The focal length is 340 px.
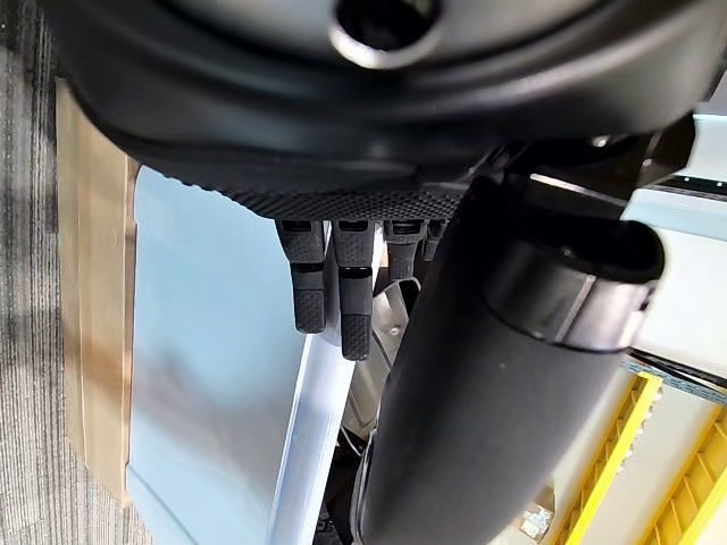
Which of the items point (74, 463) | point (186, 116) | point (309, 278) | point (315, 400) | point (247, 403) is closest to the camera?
point (186, 116)

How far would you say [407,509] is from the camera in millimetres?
84

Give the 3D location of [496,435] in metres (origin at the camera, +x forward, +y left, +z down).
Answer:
(0.066, -0.023, 0.029)

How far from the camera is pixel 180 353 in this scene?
12.97 inches

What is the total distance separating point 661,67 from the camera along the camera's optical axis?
38mm

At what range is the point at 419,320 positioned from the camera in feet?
0.230

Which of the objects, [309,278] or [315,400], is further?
[315,400]

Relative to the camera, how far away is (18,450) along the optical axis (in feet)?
1.536

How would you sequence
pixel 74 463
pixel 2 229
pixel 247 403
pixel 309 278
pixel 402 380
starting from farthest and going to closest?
pixel 74 463
pixel 2 229
pixel 247 403
pixel 309 278
pixel 402 380

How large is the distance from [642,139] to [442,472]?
7.1cm

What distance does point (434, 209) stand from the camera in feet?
0.276

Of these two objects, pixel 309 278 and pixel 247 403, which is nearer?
pixel 309 278

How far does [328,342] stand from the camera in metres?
0.195

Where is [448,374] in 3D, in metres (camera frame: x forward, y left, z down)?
(0.064, -0.013, 0.017)

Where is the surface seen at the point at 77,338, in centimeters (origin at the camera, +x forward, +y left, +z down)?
(46.3, 40.7, 7.2)

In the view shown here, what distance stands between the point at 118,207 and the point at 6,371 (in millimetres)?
285

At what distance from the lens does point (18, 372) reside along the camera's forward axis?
444mm

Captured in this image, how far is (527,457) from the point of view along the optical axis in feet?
0.223

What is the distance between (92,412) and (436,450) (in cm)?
57.8

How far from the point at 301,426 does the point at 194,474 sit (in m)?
0.199

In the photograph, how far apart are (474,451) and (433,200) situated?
5.4cm

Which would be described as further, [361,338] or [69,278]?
[69,278]

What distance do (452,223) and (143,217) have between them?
0.388 m
